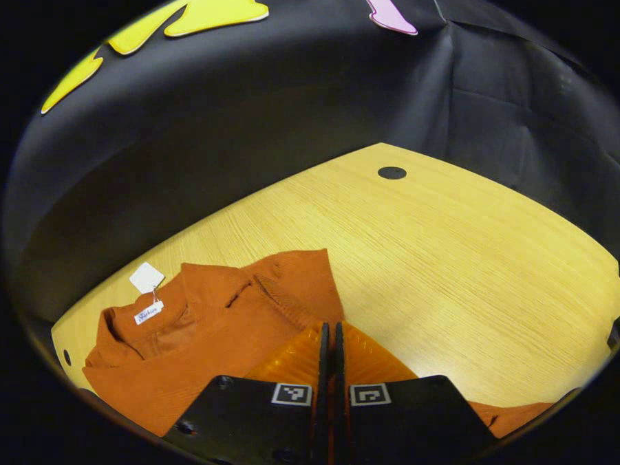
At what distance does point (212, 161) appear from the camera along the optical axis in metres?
0.280

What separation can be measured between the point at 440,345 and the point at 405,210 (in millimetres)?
194

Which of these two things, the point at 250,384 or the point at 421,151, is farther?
the point at 421,151

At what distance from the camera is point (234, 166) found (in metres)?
0.310

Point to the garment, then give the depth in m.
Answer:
(208, 336), 0.180 m

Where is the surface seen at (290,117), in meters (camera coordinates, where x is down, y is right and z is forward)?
(-0.208, -0.037, 0.306)

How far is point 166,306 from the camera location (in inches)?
8.49

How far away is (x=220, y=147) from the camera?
27.3 centimetres

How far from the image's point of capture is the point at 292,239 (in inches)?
10.60

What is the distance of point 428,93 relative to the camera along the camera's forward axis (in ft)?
1.405

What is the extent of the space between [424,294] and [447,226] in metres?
0.112

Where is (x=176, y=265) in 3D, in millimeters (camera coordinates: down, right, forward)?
(53, -197, 277)

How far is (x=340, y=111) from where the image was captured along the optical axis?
0.352 metres

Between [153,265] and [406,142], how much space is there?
0.638 m

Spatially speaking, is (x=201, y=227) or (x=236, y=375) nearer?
(x=236, y=375)

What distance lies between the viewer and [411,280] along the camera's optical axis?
0.190 m

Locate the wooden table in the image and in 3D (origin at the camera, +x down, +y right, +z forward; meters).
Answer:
(449, 260), at (0.033, 0.145, 0.195)

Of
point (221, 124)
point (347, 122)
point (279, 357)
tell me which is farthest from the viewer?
point (347, 122)

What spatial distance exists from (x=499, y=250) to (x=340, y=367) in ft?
0.766
